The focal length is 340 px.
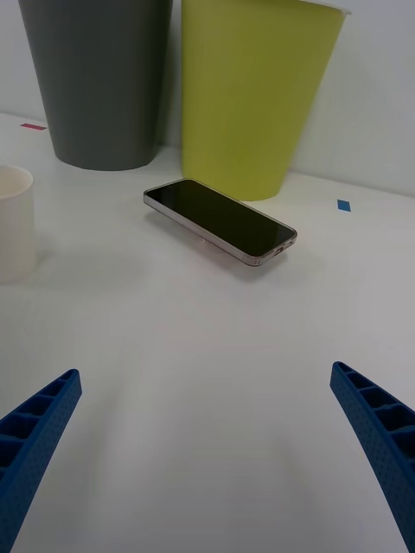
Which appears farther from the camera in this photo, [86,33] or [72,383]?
[86,33]

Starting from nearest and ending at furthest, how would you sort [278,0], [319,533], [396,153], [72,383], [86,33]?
[72,383]
[319,533]
[278,0]
[86,33]
[396,153]

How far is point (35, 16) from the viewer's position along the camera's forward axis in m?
0.38

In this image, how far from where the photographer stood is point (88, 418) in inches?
8.22

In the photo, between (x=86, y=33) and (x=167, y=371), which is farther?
(x=86, y=33)

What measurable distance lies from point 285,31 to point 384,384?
353 millimetres

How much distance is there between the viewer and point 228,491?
0.19 m

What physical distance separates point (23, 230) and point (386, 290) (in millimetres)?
356

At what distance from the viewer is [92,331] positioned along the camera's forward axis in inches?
10.37

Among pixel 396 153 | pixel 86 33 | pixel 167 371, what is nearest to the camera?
pixel 167 371

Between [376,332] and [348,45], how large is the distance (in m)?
0.42

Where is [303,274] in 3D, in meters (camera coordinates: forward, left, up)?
(0.360, -0.103, 0.003)

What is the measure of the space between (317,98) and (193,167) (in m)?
0.24

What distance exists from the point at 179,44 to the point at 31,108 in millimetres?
322

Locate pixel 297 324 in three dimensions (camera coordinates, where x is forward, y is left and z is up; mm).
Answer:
(299, -81, -42)

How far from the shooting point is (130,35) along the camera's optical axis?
1.297 ft

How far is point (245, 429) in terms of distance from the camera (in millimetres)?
216

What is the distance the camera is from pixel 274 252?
12.64 inches

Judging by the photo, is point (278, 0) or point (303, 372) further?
point (278, 0)

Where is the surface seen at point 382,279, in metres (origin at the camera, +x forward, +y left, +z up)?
(0.373, -0.195, -0.002)

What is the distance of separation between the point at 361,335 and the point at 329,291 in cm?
5.9

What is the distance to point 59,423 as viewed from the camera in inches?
4.83

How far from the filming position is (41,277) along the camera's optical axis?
304 mm
